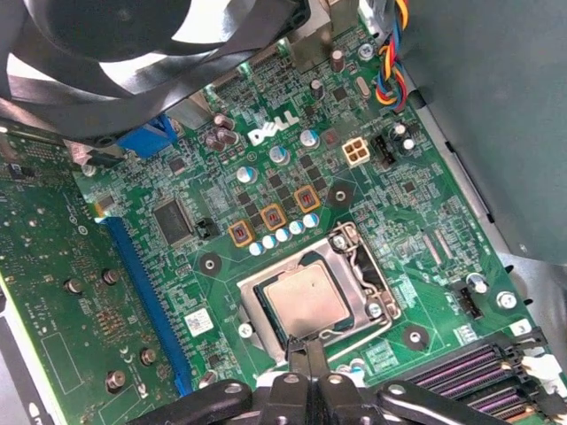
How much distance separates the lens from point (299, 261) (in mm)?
170

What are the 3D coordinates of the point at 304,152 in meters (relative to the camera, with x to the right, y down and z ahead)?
(0.010, -0.032, 0.176)

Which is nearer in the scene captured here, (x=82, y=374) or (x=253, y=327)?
(x=82, y=374)

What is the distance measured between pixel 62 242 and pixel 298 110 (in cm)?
12.4

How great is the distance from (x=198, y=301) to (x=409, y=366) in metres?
0.110

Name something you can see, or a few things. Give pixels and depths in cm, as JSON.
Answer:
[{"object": "green motherboard", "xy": [390, 189], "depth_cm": 16.9}]

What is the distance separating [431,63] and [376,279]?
0.325 ft

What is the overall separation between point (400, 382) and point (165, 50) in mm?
132

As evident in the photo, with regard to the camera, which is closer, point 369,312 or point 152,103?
point 152,103

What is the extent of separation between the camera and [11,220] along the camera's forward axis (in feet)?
0.435

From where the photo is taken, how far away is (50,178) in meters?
0.162

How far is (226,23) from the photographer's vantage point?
0.122 m

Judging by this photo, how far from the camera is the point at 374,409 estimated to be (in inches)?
3.48

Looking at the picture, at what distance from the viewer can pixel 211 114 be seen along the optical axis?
17.9 cm

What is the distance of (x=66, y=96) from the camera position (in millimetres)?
114

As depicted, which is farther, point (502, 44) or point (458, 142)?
point (458, 142)

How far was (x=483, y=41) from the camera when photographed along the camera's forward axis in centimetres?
10.7

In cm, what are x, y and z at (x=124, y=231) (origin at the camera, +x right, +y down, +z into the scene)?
(-8.7, 0.8, 18.9)
